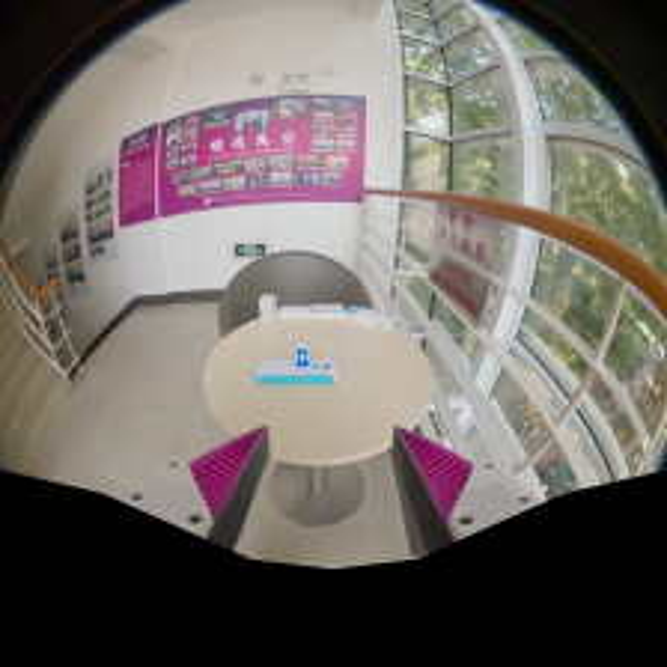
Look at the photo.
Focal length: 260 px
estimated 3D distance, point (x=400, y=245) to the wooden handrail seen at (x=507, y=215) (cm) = 237
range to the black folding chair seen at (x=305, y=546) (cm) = Black folding chair not found.
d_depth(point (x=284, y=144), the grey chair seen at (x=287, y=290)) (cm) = 51
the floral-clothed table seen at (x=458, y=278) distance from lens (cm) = Not found.
